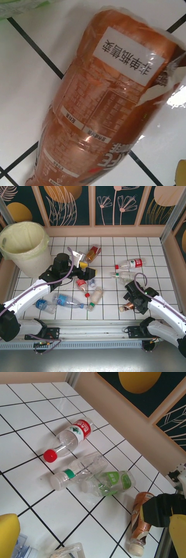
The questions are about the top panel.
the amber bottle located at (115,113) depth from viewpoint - 9 centimetres
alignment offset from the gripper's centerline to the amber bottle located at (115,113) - Right by 2 centimetres, up by 3 centimetres
